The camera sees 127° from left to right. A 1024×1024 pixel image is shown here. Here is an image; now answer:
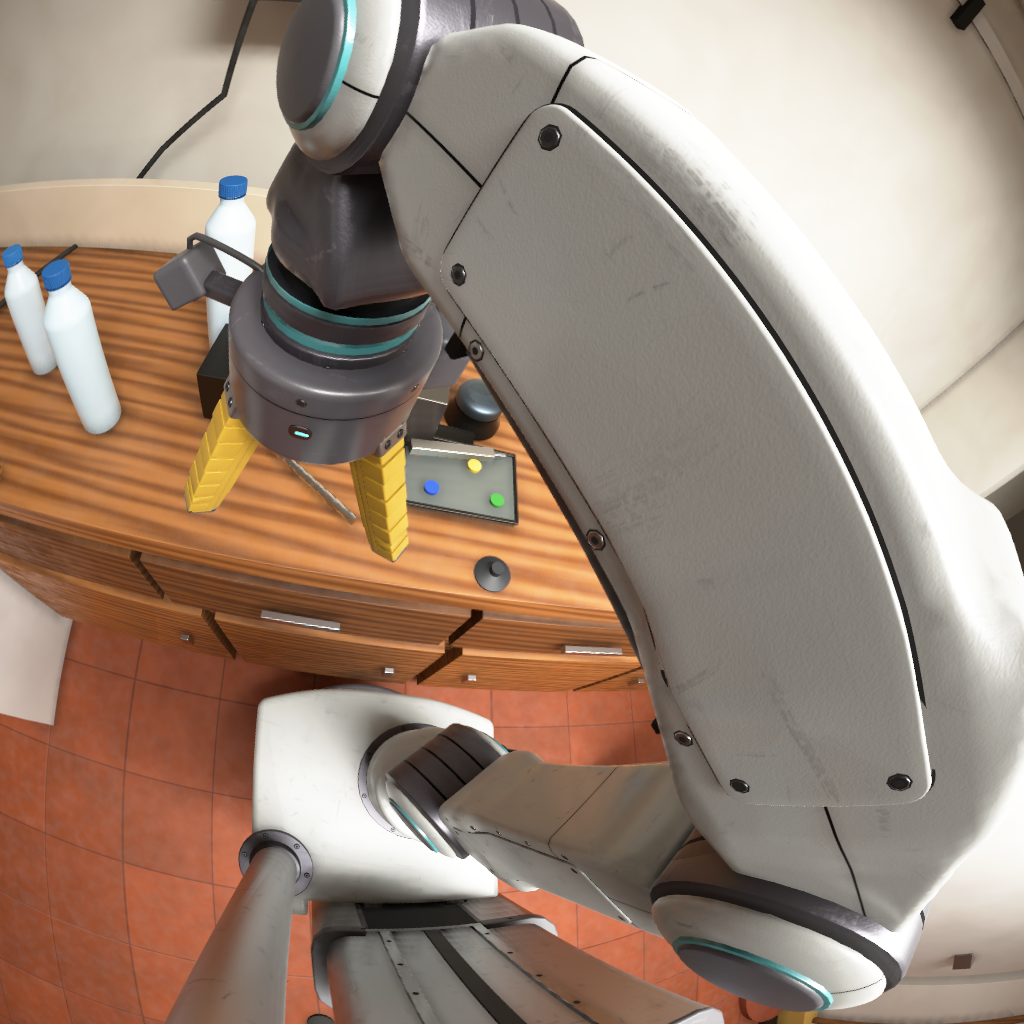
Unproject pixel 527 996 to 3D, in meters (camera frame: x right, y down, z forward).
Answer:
(0.012, 0.362, 0.207)

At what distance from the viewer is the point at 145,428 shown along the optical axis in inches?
22.44

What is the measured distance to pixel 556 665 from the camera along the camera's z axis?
1.11 meters

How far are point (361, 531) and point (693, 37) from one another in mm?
1211

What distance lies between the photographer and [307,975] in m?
0.78

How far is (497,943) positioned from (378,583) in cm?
48.5

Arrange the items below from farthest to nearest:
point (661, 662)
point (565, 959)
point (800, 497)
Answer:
point (565, 959) > point (661, 662) > point (800, 497)

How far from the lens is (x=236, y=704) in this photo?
1.15 m

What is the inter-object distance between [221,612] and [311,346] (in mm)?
814

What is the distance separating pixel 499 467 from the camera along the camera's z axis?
80.0 centimetres

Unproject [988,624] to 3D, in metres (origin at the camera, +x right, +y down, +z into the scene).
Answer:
(0.060, 0.014, 0.034)

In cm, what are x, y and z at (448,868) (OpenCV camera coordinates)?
(-7.9, 44.1, 44.7)

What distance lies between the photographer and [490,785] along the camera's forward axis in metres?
0.26

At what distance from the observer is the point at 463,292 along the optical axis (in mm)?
76

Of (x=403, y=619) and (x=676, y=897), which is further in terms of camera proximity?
(x=403, y=619)

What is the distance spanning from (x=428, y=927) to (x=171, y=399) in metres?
0.84

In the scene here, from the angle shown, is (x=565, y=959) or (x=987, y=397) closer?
(x=565, y=959)

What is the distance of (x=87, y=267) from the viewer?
0.63 m

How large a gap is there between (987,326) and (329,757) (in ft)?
8.20

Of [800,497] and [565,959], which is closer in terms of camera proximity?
[800,497]

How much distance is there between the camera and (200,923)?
0.73 m

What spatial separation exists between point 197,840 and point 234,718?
42.4 cm

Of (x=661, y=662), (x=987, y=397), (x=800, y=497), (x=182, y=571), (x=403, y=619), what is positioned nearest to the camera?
(x=800, y=497)
